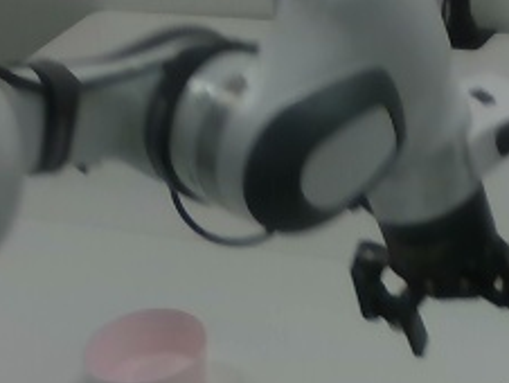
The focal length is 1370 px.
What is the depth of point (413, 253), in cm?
90.1
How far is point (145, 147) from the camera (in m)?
0.83
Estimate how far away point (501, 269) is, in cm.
92.6
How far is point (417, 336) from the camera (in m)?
1.01
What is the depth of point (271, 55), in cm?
76.7
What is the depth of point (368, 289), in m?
0.98
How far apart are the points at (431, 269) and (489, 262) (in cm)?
4.6
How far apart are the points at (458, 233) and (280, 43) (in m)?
0.20
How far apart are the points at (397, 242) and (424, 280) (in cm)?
5.3
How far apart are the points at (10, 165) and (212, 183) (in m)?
0.17
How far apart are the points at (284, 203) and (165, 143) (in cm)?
9.1
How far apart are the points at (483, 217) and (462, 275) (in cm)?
5.1
